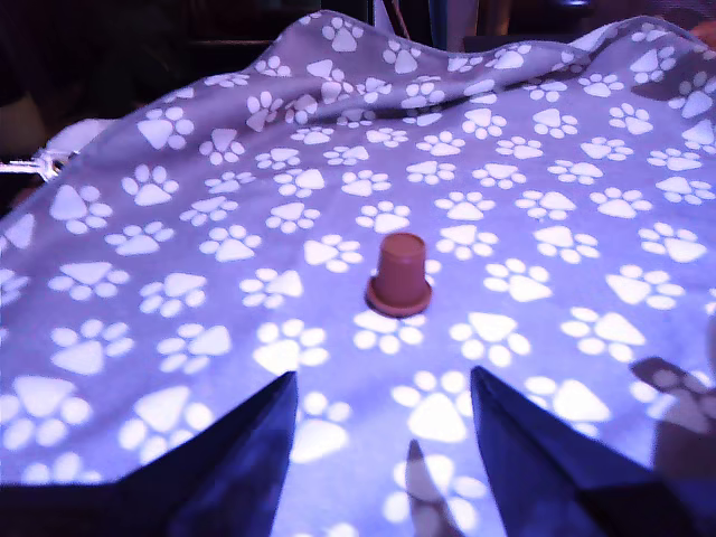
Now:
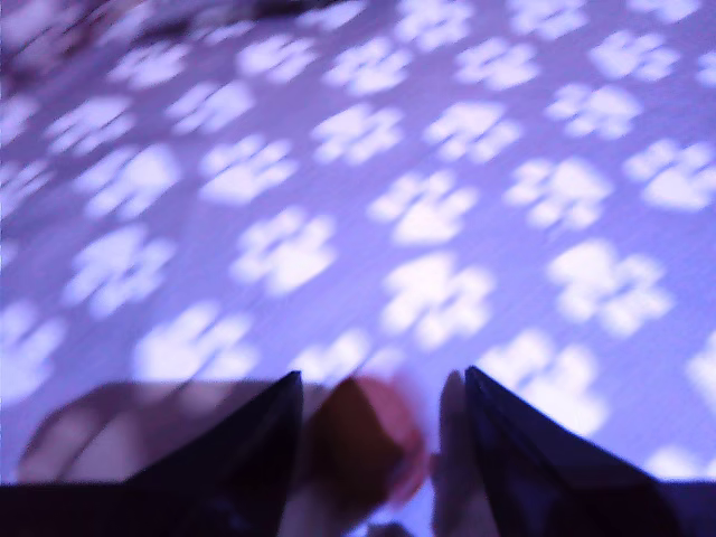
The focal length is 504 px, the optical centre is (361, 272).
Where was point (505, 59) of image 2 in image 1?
[524, 146]
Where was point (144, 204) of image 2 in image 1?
[309, 192]
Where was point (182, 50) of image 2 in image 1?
[332, 130]
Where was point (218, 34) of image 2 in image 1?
[354, 123]
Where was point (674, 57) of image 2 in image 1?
[629, 151]
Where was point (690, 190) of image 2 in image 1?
[630, 208]
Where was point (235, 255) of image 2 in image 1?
[358, 215]
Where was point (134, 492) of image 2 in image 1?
on the gripper
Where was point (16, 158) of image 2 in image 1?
[239, 168]
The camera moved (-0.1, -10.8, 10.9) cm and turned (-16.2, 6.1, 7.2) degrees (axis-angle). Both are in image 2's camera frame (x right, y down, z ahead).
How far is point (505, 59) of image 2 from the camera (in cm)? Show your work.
Match in image 1: (524, 146)
Lens distortion: small
Without the rotation = (524, 146) rotated by (16.2, -6.1, -7.2) degrees = (455, -34)
Parallax in y = -34 - 59 = -93 px
Pixels from centre = -34 - 272 = -306 px
Depth = (focal length × move down - pixels from centre × move ahead) / parallax = (504 × (-10.8) - (-306) × 10.9) / (-93) = (-5443.2 - (-3335.4)) / (-93) = -2107.8 / (-93) = 22.7 cm
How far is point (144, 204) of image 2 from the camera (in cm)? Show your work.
Match in image 1: (309, 192)
Lens distortion: small
Without the rotation = (309, 192) rotated by (16.2, -6.1, -7.2) degrees = (226, 44)
Parallax in y = 44 - 204 = -160 px
Pixels from centre = 44 - 272 = -228 px
Depth = (focal length × move down - pixels from centre × move ahead) / parallax = (504 × (-10.8) - (-228) × 10.9) / (-160) = (-5443.2 - (-2485.2)) / (-160) = -2958 / (-160) = 18.5 cm
